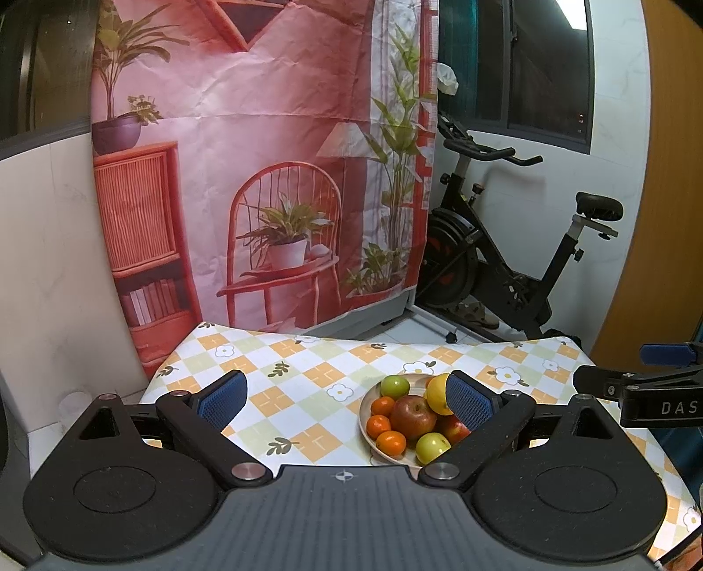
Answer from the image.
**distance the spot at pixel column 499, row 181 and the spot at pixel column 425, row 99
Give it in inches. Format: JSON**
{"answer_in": 23.8}

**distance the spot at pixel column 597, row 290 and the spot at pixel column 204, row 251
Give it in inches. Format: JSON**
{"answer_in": 64.6}

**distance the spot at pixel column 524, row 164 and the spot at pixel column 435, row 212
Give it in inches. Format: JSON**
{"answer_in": 20.0}

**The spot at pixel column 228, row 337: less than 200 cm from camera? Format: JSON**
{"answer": true}

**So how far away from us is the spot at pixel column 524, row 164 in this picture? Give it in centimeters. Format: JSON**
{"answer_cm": 126.9}

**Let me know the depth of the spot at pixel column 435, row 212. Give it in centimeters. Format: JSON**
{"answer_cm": 149.3}

